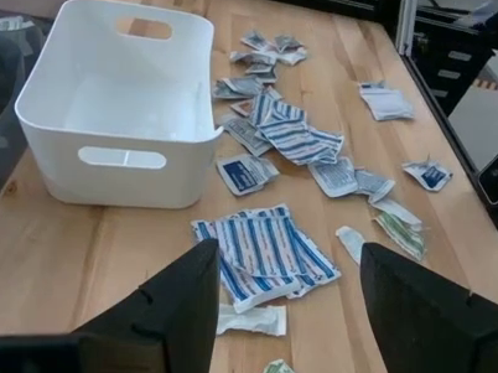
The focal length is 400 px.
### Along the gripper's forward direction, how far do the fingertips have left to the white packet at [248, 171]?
0.264 m.

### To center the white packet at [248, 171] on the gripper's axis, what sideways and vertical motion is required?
0.021 m left; 0.059 m down.

